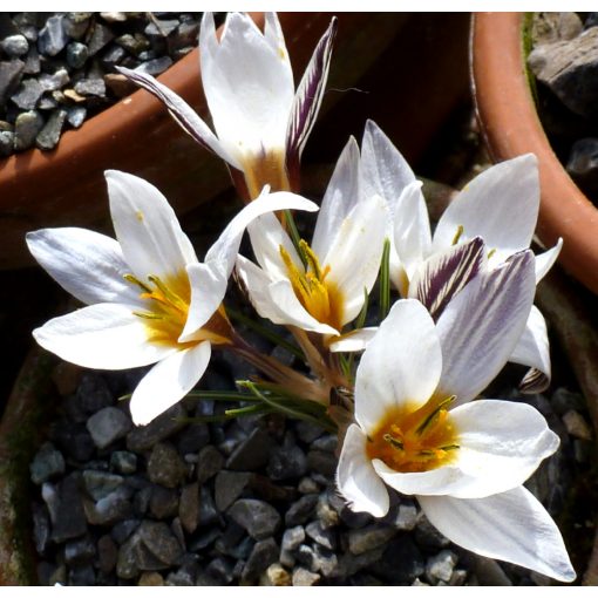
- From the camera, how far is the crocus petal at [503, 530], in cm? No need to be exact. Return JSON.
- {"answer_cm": 26}
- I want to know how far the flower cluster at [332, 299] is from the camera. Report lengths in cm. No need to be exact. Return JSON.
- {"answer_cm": 28}
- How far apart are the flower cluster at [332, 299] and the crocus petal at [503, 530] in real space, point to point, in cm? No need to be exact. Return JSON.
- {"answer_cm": 6}
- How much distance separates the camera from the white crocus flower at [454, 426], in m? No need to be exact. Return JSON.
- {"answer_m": 0.27}
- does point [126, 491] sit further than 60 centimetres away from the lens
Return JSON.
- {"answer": false}
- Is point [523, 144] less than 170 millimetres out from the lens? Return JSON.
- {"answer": false}
